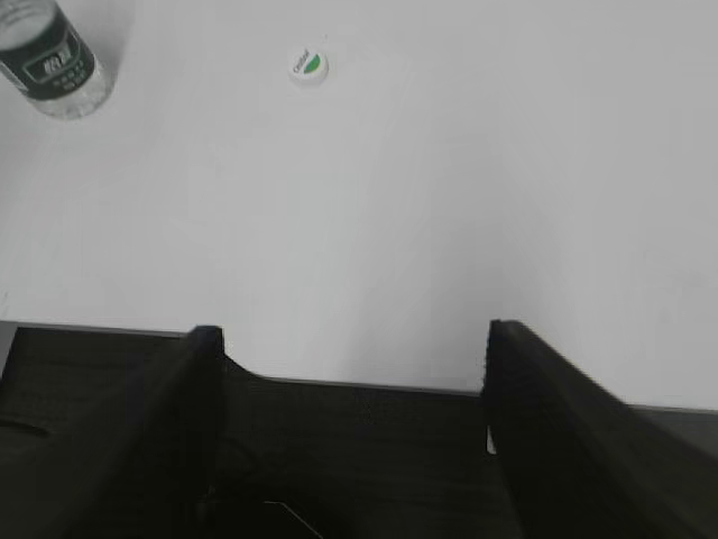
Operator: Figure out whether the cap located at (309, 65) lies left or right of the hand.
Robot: Left, as far as I can tell.
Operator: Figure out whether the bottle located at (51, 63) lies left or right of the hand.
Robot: Left, as far as I can tell.
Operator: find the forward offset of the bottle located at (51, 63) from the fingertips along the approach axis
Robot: About 12.1 inches along the axis.
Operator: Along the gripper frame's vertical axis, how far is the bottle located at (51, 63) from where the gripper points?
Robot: Shift 1.2 inches up.
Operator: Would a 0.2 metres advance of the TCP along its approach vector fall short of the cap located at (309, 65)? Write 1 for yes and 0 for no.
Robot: 1
